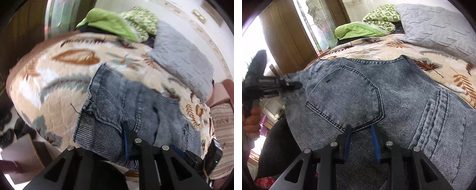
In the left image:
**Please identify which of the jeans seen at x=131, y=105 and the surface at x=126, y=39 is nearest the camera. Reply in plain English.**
The jeans seen at x=131, y=105 is closest.

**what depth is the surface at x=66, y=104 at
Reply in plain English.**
Roughly 6.6 in.

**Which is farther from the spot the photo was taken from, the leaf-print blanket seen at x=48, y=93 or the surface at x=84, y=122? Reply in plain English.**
That's the leaf-print blanket seen at x=48, y=93.

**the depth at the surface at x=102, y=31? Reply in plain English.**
15.1 in, roughly.

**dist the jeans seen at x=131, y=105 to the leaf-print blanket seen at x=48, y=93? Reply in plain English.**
About 7.2 in apart.

